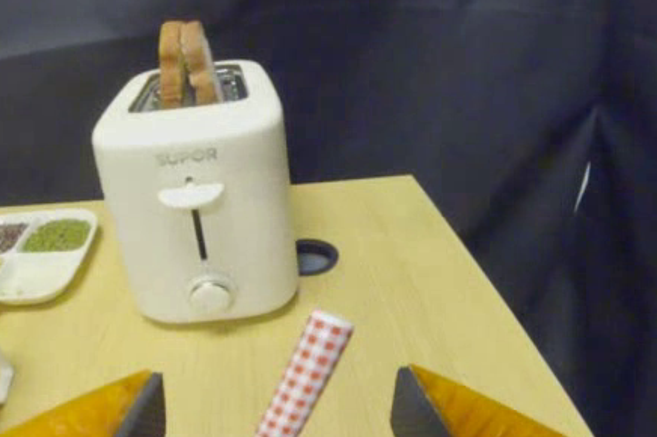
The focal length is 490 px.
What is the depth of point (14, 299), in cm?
35.5
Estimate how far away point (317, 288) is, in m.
0.391
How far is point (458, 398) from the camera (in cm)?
11.6
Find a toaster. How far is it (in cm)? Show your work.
Pixel: (195, 178)
Edges: (108, 205), (290, 182)
Size in the image = √((290 - 108)² + (205 - 182)²) = 183 px
True size ≈ 12.0 cm
Distance = focal length · true size / size in the image = 490 · 12.0 / 183 = 32.1 cm
